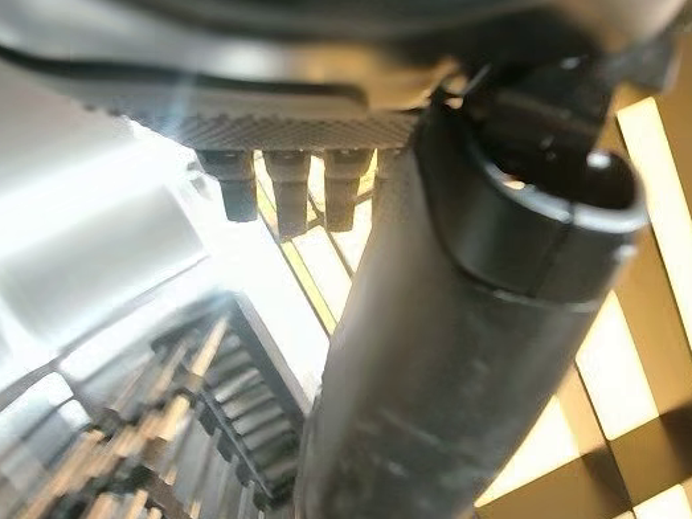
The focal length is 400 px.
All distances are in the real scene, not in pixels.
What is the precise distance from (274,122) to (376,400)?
5.4 cm

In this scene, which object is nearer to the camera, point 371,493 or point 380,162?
point 371,493

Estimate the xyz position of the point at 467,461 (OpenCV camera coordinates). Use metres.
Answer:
(0.022, 0.036, 0.072)

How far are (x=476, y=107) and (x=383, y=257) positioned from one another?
0.03m

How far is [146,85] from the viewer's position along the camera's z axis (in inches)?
2.53

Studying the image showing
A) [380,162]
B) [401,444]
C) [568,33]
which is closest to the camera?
[568,33]

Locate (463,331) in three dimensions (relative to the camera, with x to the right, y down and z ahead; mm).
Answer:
(17, 10, 58)

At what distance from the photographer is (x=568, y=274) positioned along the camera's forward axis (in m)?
0.05

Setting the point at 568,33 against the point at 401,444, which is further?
the point at 401,444

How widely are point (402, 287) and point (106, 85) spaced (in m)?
0.06

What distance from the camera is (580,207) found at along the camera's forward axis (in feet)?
0.17

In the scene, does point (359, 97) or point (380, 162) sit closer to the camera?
point (359, 97)

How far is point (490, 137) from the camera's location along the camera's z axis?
0.06 m

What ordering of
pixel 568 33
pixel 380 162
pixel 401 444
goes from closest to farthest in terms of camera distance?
pixel 568 33 → pixel 401 444 → pixel 380 162

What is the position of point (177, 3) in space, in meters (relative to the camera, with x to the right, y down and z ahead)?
(-0.021, -0.032, 0.050)

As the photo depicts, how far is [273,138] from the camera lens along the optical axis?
0.267ft

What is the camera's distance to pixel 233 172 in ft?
0.38

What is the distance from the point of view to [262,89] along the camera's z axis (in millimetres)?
64

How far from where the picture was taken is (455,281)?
55mm

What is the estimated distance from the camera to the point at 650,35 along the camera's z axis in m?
0.05

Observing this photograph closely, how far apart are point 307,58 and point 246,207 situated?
8.0 cm

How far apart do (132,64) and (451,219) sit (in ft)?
0.17

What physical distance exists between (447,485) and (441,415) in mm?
21
